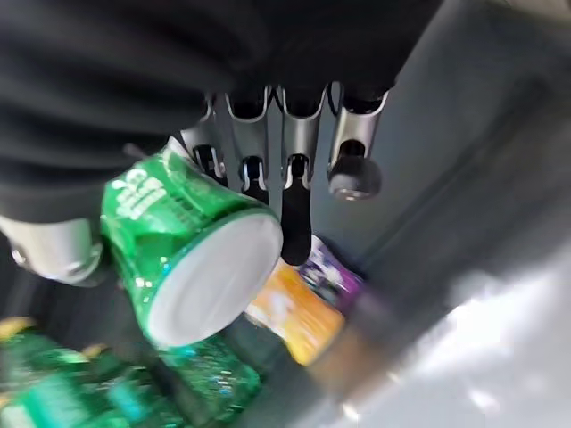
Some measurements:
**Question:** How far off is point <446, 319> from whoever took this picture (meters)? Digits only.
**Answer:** 0.150

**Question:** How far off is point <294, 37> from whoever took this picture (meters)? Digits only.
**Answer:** 0.062

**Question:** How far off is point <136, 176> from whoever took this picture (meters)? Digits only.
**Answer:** 0.093

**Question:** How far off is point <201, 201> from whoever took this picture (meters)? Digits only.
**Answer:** 0.087

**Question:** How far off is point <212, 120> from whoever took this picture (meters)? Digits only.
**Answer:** 0.121

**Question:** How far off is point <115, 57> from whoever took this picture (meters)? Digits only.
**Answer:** 0.047

